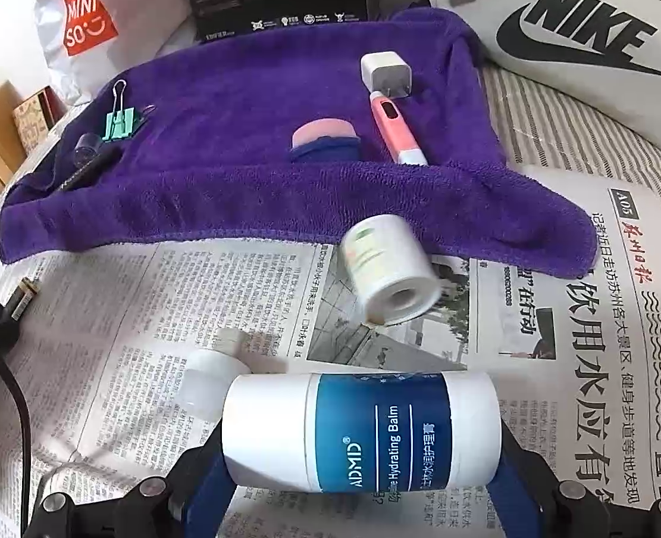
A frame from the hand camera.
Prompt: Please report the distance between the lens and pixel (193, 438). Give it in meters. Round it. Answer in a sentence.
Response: It's about 0.12 m away.

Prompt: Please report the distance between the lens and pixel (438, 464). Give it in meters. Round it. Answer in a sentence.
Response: It's about 0.08 m away.

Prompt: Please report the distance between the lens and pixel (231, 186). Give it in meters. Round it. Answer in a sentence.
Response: It's about 0.15 m away.

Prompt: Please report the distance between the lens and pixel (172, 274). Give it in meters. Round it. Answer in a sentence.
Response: It's about 0.17 m away.

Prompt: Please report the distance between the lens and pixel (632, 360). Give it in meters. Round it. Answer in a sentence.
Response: It's about 0.11 m away.

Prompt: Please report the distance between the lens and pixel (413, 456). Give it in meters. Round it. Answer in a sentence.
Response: It's about 0.08 m away.

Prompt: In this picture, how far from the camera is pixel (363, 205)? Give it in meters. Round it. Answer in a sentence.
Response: The camera is 0.14 m from pixel (363, 205).

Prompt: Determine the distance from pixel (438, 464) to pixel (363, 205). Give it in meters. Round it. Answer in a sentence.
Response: That's roughly 0.10 m.

